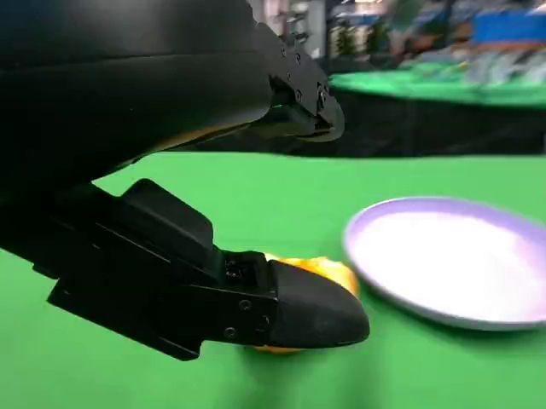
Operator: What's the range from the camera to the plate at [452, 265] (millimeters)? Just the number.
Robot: 313
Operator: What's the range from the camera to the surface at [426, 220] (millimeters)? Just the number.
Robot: 380
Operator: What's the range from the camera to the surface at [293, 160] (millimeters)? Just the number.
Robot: 638
